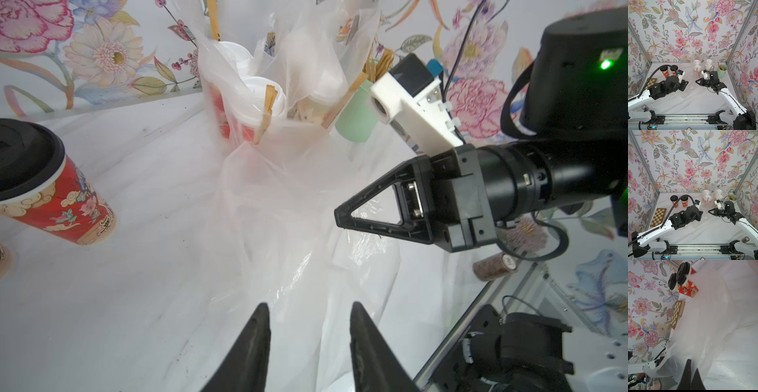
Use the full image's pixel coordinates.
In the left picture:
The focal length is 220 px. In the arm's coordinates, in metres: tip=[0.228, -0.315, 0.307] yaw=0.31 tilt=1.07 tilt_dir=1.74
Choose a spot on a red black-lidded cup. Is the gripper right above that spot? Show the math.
Red black-lidded cup: pixel (57, 203)
Going straight down, the gripper lands at: (264, 337)
Gap right in the image ≈ -0.250 m
Gap up in the image ≈ 0.114 m
Image right, in the arm's axes = (cos(yaw), sin(yaw)) = (cos(0.31), sin(0.31)) = (0.952, 0.305)
Image up, in the arm's axes = (-sin(yaw), cos(yaw)) = (-0.305, 0.952)
Move = gap right * image right + gap up * image up = -0.250 * (0.952, 0.305) + 0.114 * (-0.305, 0.952) = (-0.273, 0.032) m
New position = tip + move = (0.228, -0.315) + (-0.273, 0.032) = (-0.045, -0.283) m
Distance to move = sqrt((-0.273)^2 + 0.032^2) = 0.275 m
Lined up (within 0.02 m)? 0.275 >= 0.02, so no
